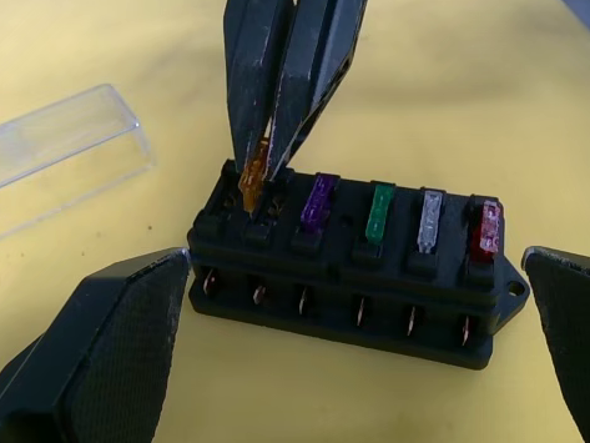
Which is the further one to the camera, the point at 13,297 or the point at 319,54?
the point at 13,297

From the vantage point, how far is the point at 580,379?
3.17 inches

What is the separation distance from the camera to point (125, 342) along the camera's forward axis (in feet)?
0.23

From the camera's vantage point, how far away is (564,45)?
0.26m

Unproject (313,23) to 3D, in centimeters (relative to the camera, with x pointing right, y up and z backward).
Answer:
(0.5, 4.9, -12.2)

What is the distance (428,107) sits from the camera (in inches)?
9.04

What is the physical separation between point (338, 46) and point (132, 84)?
0.15m

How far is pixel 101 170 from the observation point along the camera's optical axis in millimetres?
208

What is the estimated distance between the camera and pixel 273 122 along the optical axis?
0.13 meters

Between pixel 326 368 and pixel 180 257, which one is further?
pixel 326 368

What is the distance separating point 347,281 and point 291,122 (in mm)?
48

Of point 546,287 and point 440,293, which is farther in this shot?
point 440,293

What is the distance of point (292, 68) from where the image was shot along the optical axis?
0.12 meters

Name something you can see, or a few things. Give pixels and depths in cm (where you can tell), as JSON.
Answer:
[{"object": "clear cover", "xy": [23, 169]}, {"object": "orange fuse", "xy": [251, 182], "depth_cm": 14.1}]

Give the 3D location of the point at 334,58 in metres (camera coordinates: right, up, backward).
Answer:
(0.010, 0.041, -0.123)

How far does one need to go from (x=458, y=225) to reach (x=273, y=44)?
0.246 feet

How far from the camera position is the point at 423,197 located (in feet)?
0.49

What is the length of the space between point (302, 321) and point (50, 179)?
125 millimetres
